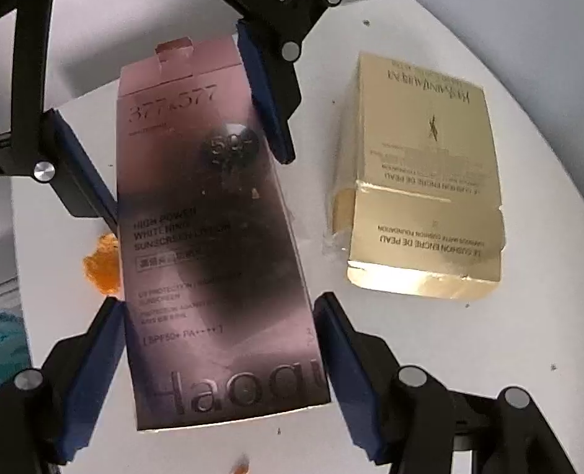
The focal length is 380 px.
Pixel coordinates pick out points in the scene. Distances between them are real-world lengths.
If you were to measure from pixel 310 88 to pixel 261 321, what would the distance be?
17.6 cm

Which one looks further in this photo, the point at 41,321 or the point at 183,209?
the point at 41,321

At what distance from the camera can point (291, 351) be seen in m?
0.108

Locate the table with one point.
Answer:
[563, 334]

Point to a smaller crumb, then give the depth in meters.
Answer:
[239,473], 0.157 meters

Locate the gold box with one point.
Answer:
[427,175]

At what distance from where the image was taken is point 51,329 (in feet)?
0.598

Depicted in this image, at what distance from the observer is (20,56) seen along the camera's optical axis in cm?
7.0

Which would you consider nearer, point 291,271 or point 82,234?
point 291,271

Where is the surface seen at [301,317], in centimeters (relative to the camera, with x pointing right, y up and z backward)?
(0.3, -2.4, -11.2)

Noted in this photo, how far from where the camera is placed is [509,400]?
0.250 feet

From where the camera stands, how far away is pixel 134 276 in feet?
0.384

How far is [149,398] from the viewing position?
0.103 meters

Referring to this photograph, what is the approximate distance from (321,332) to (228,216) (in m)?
0.048

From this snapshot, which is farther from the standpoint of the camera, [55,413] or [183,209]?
[183,209]

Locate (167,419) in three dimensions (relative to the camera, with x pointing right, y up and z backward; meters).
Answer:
(-0.035, -0.056, -0.101)

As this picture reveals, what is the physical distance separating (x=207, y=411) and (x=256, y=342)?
0.026 m

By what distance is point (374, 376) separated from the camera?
86 mm

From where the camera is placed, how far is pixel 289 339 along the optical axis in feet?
0.359

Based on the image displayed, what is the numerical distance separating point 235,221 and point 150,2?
26.5 cm
